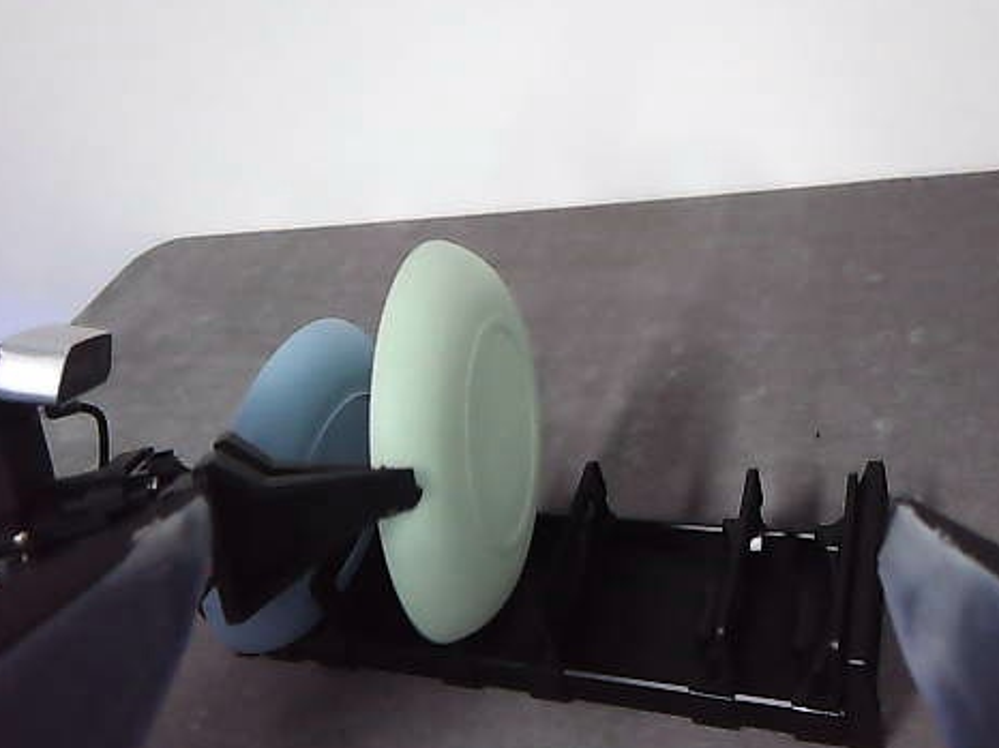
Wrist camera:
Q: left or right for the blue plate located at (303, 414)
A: Left
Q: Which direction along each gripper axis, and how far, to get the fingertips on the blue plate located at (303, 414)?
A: 12.9 centimetres left, 15.3 centimetres down, 34.3 centimetres forward
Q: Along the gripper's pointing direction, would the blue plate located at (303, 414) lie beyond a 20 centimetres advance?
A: Yes
